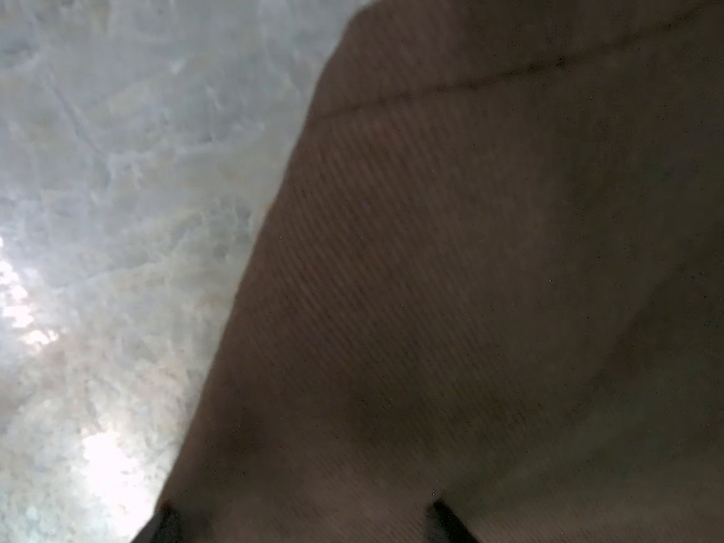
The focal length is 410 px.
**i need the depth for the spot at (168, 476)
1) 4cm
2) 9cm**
2)

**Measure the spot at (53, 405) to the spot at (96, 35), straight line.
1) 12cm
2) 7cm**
2)

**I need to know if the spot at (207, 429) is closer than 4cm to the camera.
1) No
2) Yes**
1)

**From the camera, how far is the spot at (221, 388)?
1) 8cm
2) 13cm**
1)

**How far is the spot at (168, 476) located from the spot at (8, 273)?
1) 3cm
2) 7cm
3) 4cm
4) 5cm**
4)

